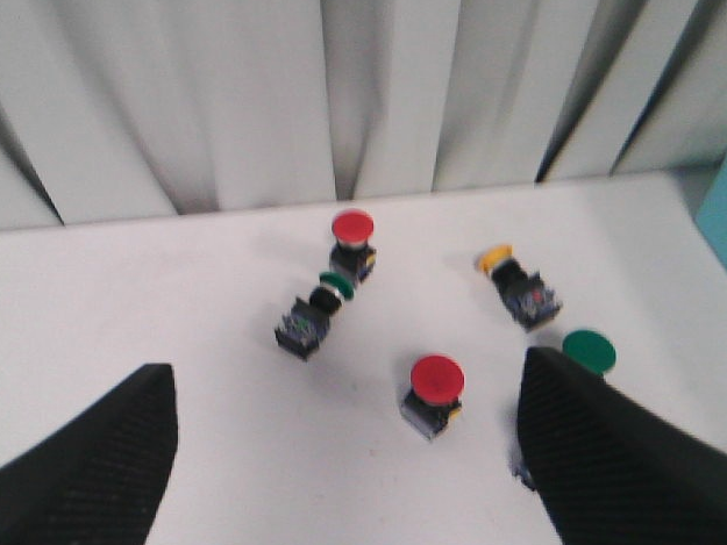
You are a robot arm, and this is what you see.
Prompt: Between the spot at pixel (133, 127) and the spot at pixel (211, 15), which is at greater depth?
Response: The spot at pixel (133, 127).

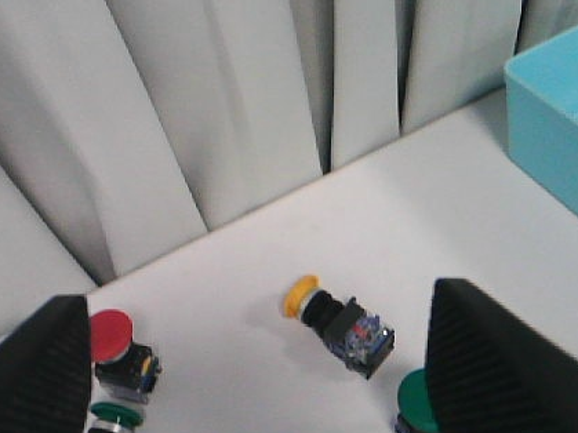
Prompt: Between the spot at pixel (287, 0) and the spot at pixel (437, 82), which is at greater depth?
Response: The spot at pixel (437, 82).

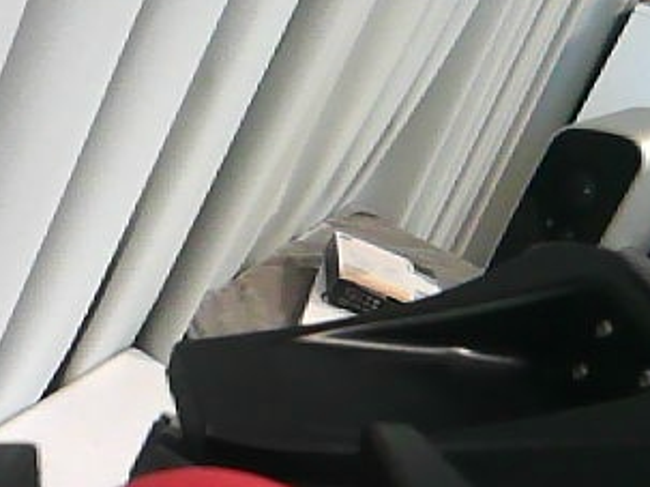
Prompt: Between the spot at pixel (498, 462) and the spot at pixel (136, 230), which is at greater depth?
Response: The spot at pixel (136, 230).

